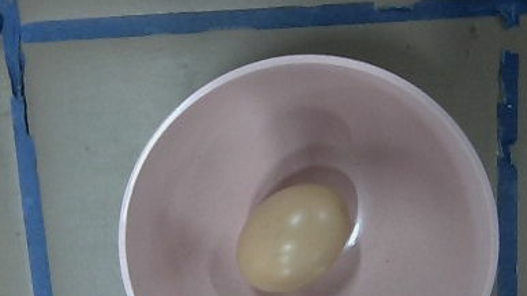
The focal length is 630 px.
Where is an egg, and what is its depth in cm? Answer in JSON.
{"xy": [294, 235], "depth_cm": 27.8}
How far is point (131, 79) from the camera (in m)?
0.302
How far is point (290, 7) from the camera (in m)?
0.293
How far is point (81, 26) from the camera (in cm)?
29.7
